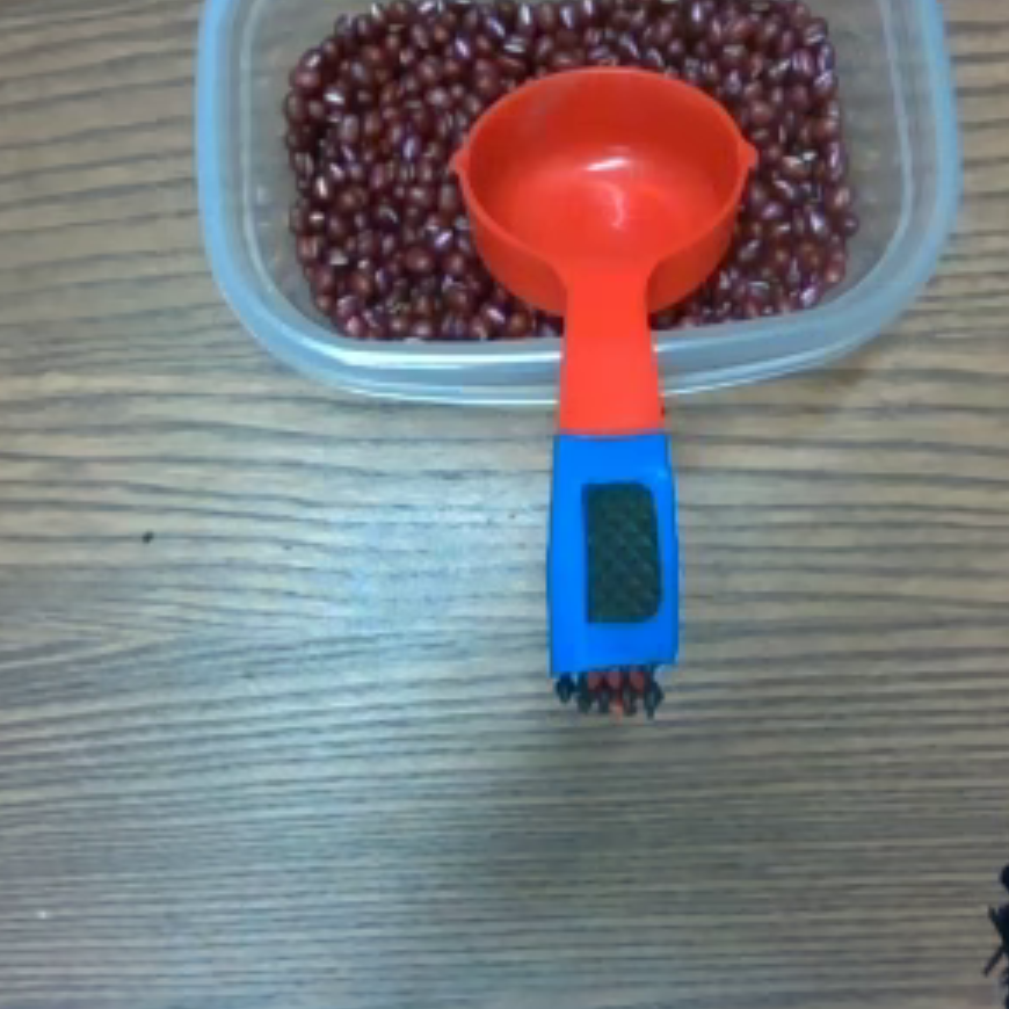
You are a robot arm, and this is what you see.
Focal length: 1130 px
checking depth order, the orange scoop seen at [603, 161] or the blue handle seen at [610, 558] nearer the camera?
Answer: the blue handle
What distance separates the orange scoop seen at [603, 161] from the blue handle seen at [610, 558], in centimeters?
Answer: 12.2 cm
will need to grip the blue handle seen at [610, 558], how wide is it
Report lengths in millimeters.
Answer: 22 mm
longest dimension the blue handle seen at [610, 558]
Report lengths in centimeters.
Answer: 4.2 cm
